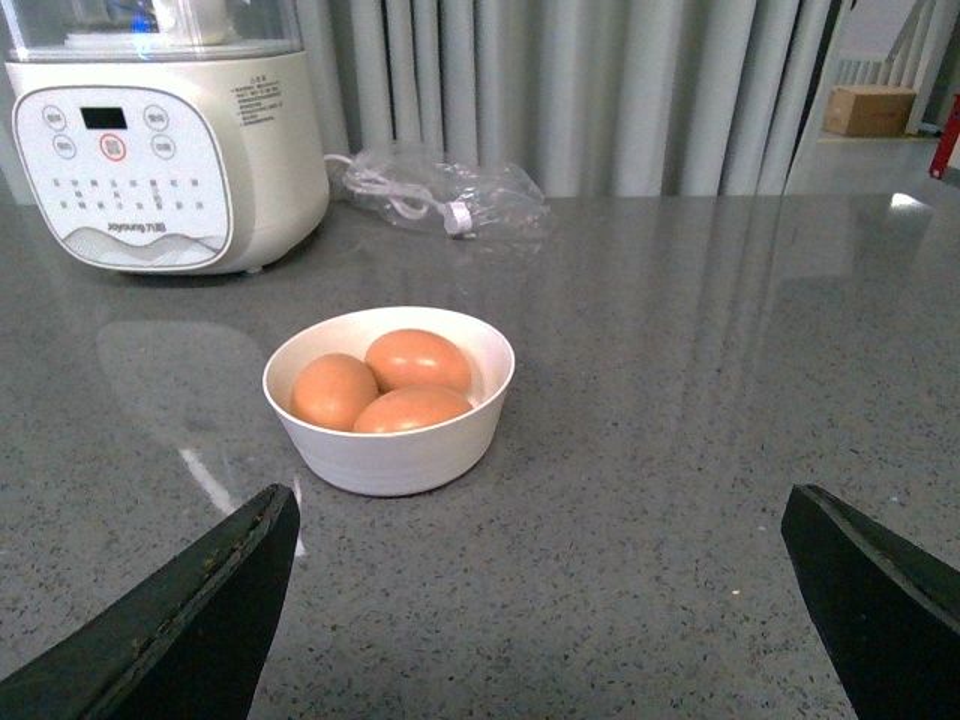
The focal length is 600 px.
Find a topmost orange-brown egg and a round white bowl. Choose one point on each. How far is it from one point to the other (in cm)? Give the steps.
Topmost orange-brown egg: pixel (411, 356), depth ≈ 30.2 cm
Round white bowl: pixel (414, 461), depth ≈ 24.8 cm
Difference across the image ≈ 4.5 cm
Depth difference = 30.2 - 24.8 = 5.4 cm
Straight-line distance = √(difference across the image² + depth difference²) = √(4.5² + 5.4²) = 7.0 cm
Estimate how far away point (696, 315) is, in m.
0.430
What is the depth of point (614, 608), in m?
0.219
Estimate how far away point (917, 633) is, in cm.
7.3
